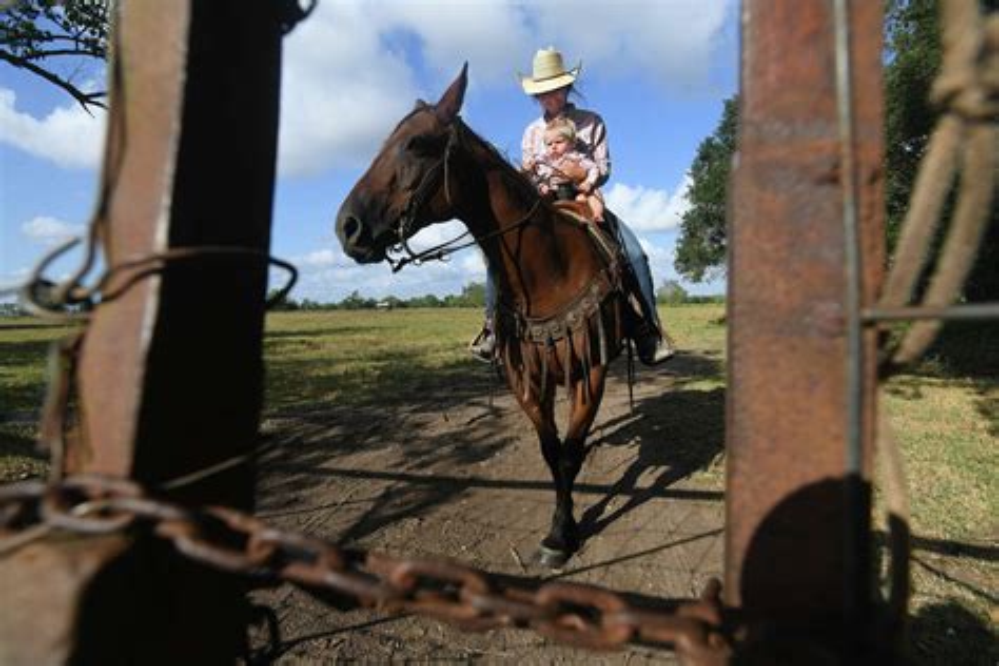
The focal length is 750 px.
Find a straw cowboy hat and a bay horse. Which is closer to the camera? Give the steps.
Straw cowboy hat: at (549, 72), depth ≈ 390.6 cm
Bay horse: at (523, 266), depth ≈ 300.9 cm
Compare the depths: 300.9 < 390.6
Closer: bay horse
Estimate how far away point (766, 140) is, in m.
1.12
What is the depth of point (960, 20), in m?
1.10
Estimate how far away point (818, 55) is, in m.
1.11
